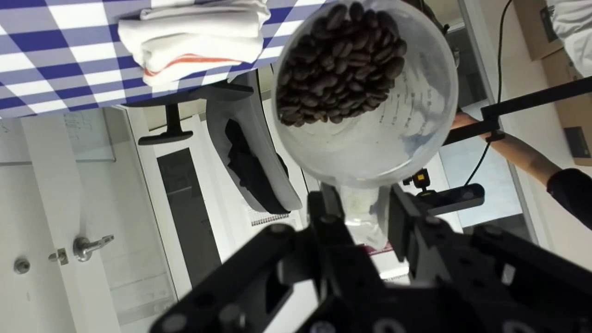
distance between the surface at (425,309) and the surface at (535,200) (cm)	257
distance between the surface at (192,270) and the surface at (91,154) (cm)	129
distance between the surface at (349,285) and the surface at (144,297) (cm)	228
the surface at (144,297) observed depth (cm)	203
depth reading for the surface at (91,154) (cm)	189
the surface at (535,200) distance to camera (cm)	217
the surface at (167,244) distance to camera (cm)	244
